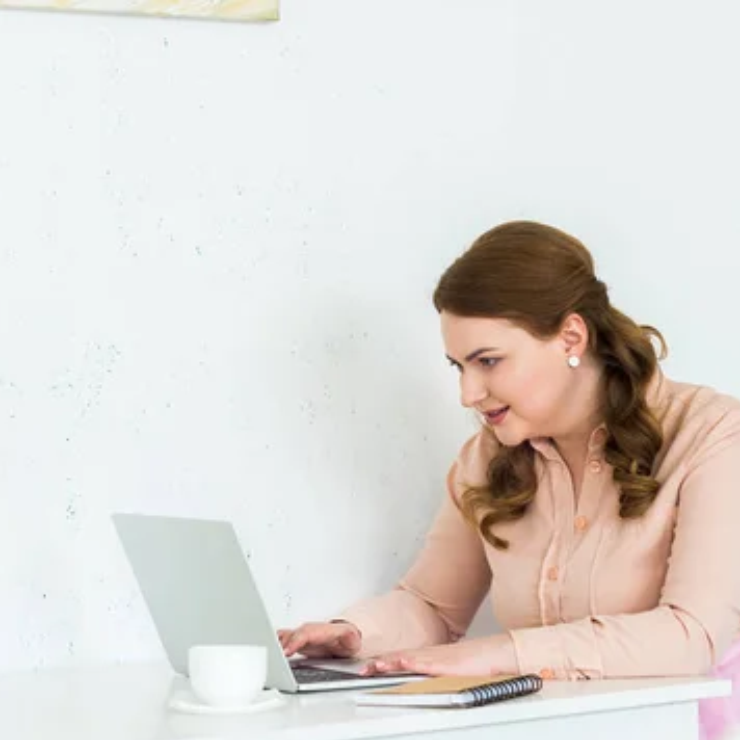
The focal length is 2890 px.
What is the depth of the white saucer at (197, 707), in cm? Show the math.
Opposite edges: (168, 702), (284, 702)
Real size ~ 13.4 cm
Size in the image = 284 - 168 = 116 px
Depth = focal length * real size / size in the image = 2890 * 13.4 / 116 = 333.8 cm
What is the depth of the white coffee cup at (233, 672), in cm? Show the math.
Opposite edges: (188, 676), (266, 676)
Real size ~ 9.0 cm
Size in the image = 266 - 188 = 78 px
Depth = focal length * real size / size in the image = 2890 * 9.0 / 78 = 333.5 cm
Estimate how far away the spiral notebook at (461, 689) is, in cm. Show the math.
Opposite edges: (357, 696), (541, 689)
Real size ~ 21.4 cm
Size in the image = sqrt((541 - 357)**2 + (696 - 689)**2) = 184 px
Depth = focal length * real size / size in the image = 2890 * 21.4 / 184 = 336.1 cm
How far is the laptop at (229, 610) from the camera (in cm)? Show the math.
Opposite edges: (112, 517), (406, 679)
Real size ~ 40.1 cm
Size in the image = sqrt((406 - 112)**2 + (679 - 517)**2) = 336 px
Depth = focal length * real size / size in the image = 2890 * 40.1 / 336 = 344.9 cm
